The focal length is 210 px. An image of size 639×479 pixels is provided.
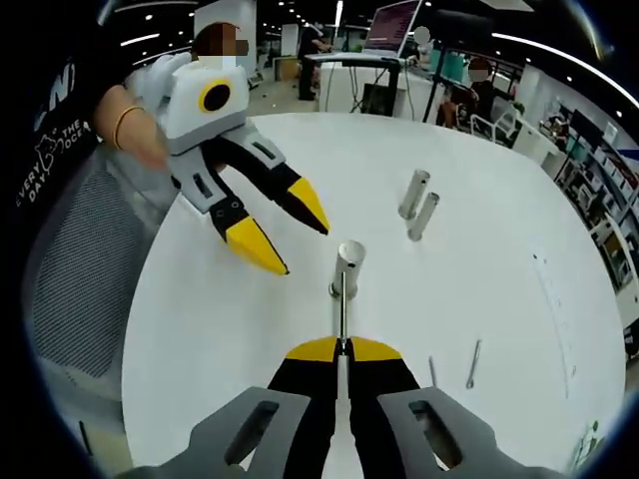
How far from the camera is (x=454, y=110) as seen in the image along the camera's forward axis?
60.54 inches

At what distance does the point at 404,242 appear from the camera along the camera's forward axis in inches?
9.18

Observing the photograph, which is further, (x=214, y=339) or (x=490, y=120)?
(x=490, y=120)

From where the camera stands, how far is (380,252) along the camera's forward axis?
223 mm

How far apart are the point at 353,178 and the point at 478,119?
217.2cm

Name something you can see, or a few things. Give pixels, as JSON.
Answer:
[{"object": "dark garment", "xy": [45, 150]}]

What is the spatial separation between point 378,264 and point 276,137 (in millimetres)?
335

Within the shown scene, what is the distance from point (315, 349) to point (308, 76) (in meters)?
3.707

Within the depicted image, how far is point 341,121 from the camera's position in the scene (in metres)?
0.448

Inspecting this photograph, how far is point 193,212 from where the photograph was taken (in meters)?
0.246

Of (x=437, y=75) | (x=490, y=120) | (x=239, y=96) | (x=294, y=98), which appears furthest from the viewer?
(x=294, y=98)

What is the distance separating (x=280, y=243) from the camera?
0.223 metres

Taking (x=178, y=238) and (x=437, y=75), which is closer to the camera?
(x=178, y=238)

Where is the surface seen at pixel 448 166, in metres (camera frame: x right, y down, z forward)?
(0.232, -0.155, 0.360)

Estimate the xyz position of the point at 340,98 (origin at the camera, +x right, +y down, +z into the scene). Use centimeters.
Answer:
(7.1, -133.9, 162.0)

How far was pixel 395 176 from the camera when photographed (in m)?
0.314

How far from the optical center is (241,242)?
12.5cm

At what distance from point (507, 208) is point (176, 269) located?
53.6 cm
